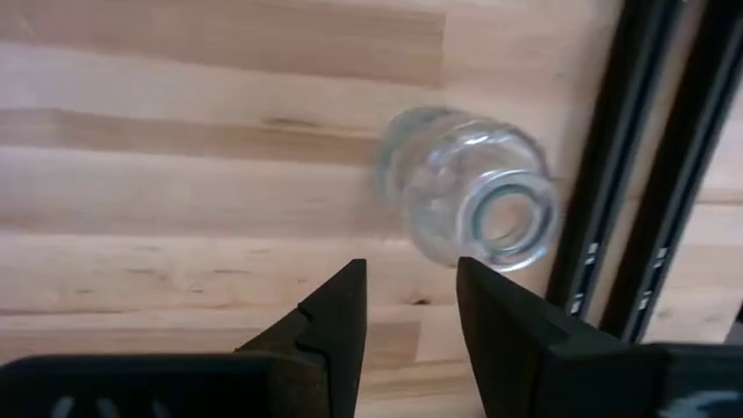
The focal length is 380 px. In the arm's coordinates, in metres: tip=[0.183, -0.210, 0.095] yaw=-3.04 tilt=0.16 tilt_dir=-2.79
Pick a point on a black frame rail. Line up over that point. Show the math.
Black frame rail: at (711, 80)
Going straight down, the gripper lands at: (369, 181)
Offset right in the image ~ 0.202 m
Offset up in the image ~ 0.054 m
Image right, in the arm's axes = (cos(yaw), sin(yaw)) = (cos(-3.04), sin(-3.04)) = (-0.995, -0.101)
Image up, in the arm's axes = (-sin(yaw), cos(yaw)) = (0.101, -0.995)
Move = offset right * image right + offset up * image up = 0.202 * (-0.995, -0.101) + 0.054 * (0.101, -0.995) = (-0.196, -0.074) m
Target = tip + move = (0.183, -0.210) + (-0.196, -0.074) = (-0.013, -0.284) m
Length of the move = sqrt((-0.196)**2 + (-0.074)**2) = 0.210 m
Lined up before moving (within 0.02 m)? 0.210 >= 0.02, so no
